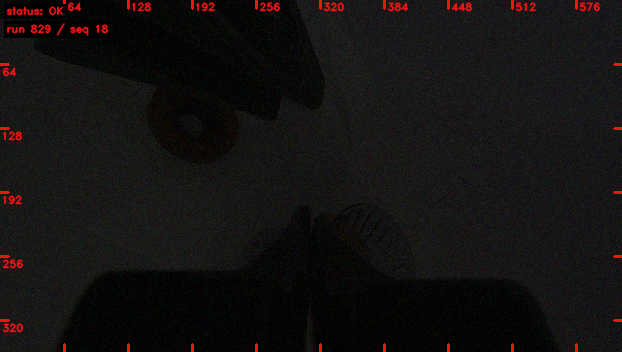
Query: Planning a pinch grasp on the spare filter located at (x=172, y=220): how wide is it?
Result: 10.4 cm
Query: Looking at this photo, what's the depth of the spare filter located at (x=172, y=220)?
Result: 32.8 cm
